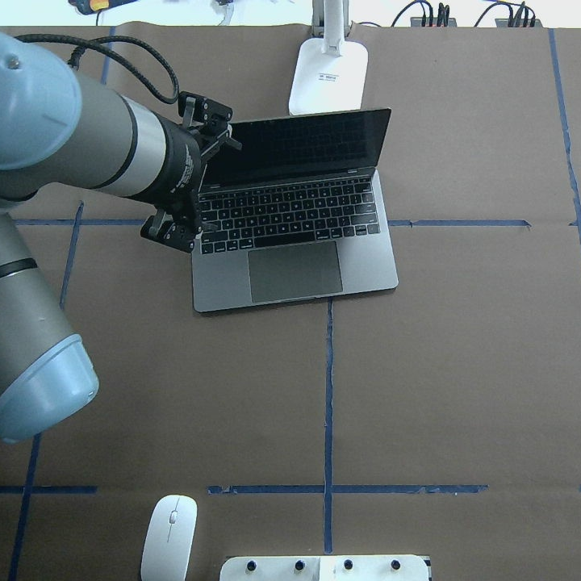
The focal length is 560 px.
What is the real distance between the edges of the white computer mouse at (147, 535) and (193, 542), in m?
0.058
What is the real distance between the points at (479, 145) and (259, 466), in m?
0.619
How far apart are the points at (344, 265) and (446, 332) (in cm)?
18.4
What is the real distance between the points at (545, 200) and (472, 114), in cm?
19.9
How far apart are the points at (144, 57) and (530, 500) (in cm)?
69.2
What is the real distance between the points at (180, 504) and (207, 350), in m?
0.212
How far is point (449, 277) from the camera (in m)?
0.865
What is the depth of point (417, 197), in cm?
91.6
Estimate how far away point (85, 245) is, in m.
0.414
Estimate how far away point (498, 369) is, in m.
0.817
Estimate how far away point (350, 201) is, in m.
0.899
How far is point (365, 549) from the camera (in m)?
0.731
